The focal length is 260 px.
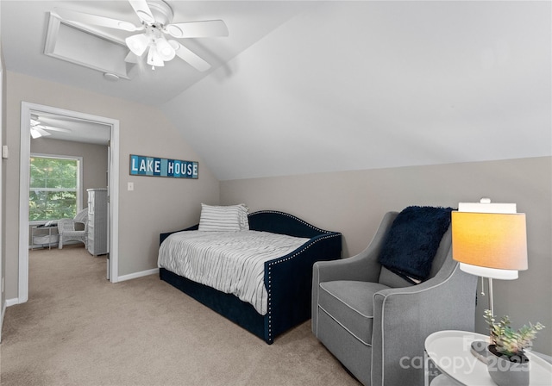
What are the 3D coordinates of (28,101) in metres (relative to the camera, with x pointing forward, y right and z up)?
(2.71, -2.59, 0.96)

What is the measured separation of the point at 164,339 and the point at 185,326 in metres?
0.21

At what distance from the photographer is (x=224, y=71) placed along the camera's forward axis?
2551 mm

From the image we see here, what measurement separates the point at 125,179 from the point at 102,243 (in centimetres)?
206

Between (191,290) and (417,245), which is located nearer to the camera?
(417,245)

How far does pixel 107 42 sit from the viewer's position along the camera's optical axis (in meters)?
2.50

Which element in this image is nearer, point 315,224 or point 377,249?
point 377,249

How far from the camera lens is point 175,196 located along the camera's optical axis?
153 inches

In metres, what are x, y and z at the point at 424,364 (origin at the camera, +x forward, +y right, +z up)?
(1.16, 0.67, -0.77)

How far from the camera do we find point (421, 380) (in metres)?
1.30

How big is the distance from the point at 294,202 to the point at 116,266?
2.39 metres

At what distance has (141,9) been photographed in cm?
146

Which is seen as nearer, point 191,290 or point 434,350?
point 434,350

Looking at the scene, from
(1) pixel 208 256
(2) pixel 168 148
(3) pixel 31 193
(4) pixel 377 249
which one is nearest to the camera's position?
(4) pixel 377 249

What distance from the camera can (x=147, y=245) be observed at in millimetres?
3564

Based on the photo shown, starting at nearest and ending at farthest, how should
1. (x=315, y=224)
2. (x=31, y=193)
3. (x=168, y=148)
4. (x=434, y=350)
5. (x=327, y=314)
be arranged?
1. (x=434, y=350)
2. (x=327, y=314)
3. (x=315, y=224)
4. (x=168, y=148)
5. (x=31, y=193)

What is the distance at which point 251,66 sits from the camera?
2.34m

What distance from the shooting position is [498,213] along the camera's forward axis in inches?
45.7

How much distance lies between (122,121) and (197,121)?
3.09ft

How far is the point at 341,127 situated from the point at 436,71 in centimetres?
87

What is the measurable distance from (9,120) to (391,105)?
3.59m

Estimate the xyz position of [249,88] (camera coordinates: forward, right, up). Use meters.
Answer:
(2.58, -0.26, 1.04)

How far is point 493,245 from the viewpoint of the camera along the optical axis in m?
1.14
